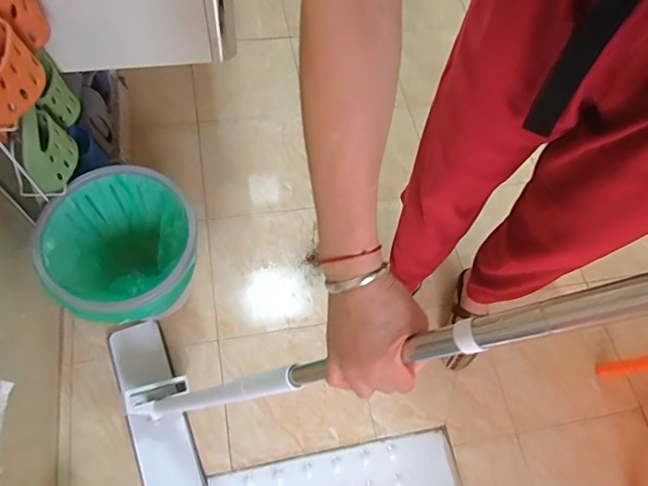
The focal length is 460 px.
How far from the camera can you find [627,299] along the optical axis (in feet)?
0.821

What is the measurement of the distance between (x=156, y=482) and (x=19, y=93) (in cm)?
69.7

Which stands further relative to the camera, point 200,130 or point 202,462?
point 200,130

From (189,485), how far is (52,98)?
0.740 metres

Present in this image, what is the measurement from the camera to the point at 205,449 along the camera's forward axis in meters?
0.900

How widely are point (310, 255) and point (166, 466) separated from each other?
53.4cm

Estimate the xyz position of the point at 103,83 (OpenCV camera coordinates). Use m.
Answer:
(-0.547, -0.395, 1.136)

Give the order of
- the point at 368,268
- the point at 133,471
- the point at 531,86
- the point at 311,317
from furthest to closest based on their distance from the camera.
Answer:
1. the point at 311,317
2. the point at 133,471
3. the point at 531,86
4. the point at 368,268

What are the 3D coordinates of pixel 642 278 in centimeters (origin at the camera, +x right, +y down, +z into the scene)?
(17.1, 1.9, 24.7)

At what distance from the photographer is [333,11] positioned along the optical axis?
0.293m

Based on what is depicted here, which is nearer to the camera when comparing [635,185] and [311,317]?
[635,185]

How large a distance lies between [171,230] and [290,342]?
342 millimetres

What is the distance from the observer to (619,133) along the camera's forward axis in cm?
50.9

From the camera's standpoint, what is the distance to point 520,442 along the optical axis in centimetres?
100.7

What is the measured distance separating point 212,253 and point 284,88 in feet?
1.700

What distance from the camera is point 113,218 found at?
2.962ft

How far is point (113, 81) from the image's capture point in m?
1.165

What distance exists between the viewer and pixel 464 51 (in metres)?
0.537

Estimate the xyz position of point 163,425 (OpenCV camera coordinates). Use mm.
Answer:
(-311, 353, 878)

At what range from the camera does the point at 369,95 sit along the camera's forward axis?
12.97 inches

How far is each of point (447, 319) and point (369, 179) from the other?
0.793 meters

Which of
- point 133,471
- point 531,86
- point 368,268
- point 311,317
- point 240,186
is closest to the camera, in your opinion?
point 368,268

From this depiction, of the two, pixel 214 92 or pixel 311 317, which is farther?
pixel 214 92
